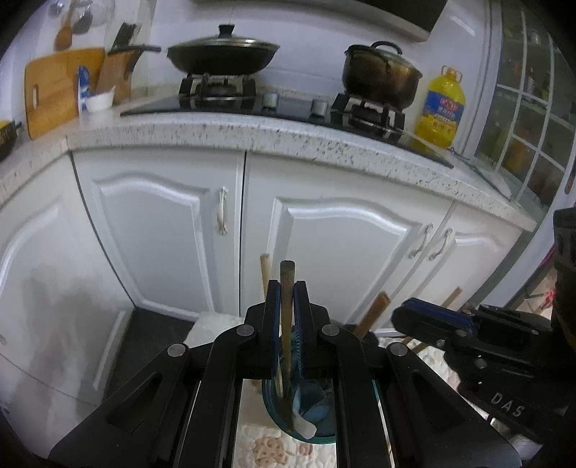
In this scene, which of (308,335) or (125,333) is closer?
(308,335)

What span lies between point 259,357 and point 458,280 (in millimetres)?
780

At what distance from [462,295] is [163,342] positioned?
115.1cm

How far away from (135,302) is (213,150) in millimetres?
731

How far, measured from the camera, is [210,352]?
66 mm

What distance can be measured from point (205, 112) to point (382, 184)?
1.158ft

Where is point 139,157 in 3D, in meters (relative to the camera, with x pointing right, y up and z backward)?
(-0.278, 0.149, -0.338)

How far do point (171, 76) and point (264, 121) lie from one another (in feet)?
2.424

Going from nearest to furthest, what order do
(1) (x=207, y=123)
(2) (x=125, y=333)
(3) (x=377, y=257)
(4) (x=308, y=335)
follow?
(4) (x=308, y=335) < (1) (x=207, y=123) < (3) (x=377, y=257) < (2) (x=125, y=333)

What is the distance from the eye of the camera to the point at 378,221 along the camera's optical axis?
426 millimetres

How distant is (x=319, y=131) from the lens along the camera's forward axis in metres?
0.322

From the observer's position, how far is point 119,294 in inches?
24.23

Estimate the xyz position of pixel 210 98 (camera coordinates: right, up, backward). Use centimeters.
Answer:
(-18.2, 33.6, -44.9)

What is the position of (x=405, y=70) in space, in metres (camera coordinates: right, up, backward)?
(0.301, 0.414, -0.379)

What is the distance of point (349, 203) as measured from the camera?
0.404 m

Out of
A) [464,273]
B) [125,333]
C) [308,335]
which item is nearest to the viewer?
[308,335]

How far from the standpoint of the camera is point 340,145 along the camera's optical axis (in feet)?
1.008

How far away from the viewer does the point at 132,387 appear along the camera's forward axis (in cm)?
4.4

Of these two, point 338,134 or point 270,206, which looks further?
point 270,206

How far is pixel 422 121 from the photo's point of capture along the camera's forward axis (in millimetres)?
680

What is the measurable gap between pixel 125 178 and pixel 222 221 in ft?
0.783

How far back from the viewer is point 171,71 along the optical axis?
644 mm

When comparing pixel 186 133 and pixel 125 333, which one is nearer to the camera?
pixel 186 133
